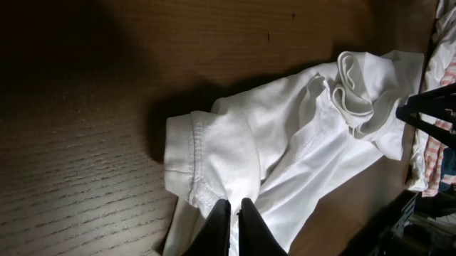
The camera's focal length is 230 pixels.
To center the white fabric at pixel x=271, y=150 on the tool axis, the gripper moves 3.4 centimeters right and 2.4 centimeters down.
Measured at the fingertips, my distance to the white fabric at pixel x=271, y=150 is 9.5 centimeters.
